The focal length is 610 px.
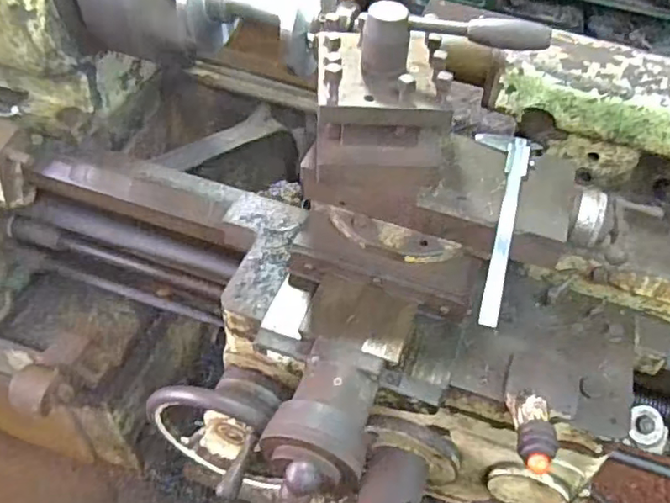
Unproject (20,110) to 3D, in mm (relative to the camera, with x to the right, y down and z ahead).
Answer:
(-480, -219, 973)

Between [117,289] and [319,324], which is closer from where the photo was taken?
[319,324]

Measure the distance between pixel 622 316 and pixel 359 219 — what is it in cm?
34.1

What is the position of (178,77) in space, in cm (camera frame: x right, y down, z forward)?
(-29.0, -32.7, 115.4)

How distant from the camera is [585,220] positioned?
674mm

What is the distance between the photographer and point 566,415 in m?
0.646

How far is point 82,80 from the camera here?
3.074 ft

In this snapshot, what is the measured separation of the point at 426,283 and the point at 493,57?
0.286 m

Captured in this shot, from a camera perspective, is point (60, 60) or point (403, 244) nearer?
point (403, 244)

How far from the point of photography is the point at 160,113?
3.775 ft

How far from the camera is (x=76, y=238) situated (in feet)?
3.540

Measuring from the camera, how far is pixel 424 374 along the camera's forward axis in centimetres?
68.8

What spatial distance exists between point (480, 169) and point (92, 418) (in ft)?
3.293

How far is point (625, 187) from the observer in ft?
2.671

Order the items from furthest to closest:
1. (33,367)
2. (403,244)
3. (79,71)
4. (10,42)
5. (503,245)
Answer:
(33,367) > (79,71) > (10,42) > (403,244) > (503,245)

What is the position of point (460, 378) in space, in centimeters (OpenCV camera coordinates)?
(14.0, 13.9, 68.3)

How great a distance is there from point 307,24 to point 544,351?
0.504 meters

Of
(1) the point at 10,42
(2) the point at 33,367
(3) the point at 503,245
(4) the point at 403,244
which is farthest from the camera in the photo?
(2) the point at 33,367

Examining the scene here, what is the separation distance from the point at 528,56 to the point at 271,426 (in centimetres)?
50.4

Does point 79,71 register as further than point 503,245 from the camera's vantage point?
Yes

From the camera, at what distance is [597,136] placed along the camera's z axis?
2.411 feet

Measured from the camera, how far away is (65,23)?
2.819ft

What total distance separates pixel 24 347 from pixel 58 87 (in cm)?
50.0
